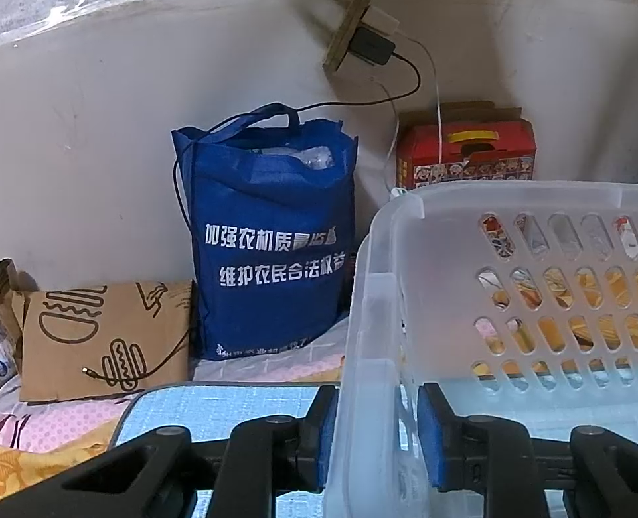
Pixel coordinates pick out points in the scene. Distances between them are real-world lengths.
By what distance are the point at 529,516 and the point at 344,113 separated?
0.798 metres

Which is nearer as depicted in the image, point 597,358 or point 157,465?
point 157,465

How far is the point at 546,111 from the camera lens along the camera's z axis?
89.7cm

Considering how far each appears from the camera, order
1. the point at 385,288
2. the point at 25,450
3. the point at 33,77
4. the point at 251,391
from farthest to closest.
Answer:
the point at 33,77 → the point at 25,450 → the point at 251,391 → the point at 385,288

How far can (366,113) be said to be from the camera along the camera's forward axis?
0.817 metres

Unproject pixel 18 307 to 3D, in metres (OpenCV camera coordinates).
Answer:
(-0.530, 0.075, 0.751)

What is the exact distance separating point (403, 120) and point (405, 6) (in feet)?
0.665

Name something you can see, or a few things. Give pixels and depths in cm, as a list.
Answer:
- red carton (469,152): 84.6 cm
- translucent plastic basket (629,206): 19.7 cm
- blue woven tote bag (269,239): 70.3 cm

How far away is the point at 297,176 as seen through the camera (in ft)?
2.228

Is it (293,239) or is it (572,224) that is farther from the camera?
(293,239)

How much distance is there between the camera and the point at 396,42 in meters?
0.761

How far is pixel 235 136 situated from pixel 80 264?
1.176 feet

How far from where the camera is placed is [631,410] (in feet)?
0.712

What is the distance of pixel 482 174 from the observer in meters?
0.871

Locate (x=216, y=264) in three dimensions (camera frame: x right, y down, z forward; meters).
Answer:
(-0.150, 0.008, 0.717)

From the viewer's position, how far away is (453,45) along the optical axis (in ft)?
2.601

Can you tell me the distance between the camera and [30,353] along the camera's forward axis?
0.729 meters

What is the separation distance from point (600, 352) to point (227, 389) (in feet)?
0.713
